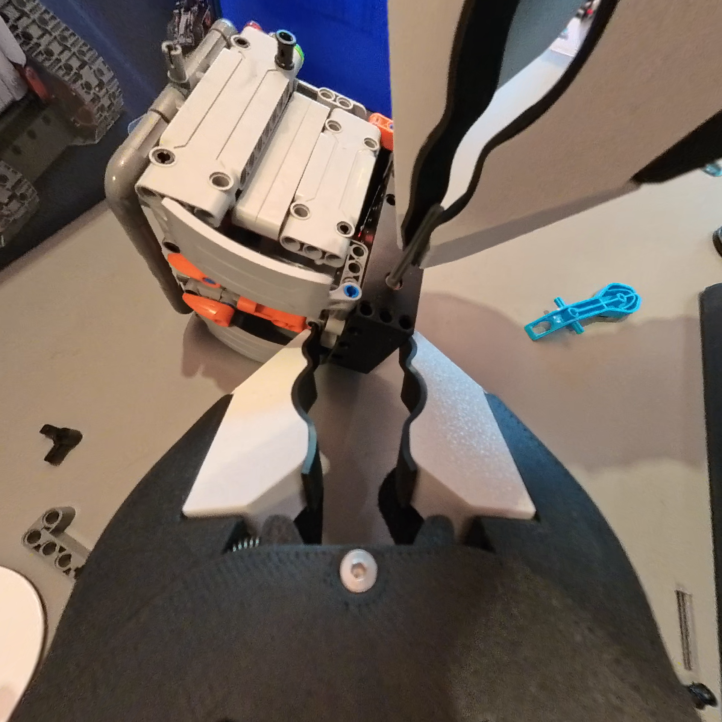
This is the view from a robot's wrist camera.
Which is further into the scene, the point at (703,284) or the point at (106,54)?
the point at (703,284)
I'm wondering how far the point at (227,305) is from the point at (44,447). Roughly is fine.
4 inches
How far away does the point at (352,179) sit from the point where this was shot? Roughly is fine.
5 inches
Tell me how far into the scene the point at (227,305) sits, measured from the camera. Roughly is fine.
5 inches
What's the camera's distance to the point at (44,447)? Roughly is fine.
5 inches
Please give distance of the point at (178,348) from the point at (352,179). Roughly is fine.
5 inches
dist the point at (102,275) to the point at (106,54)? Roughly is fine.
4 inches
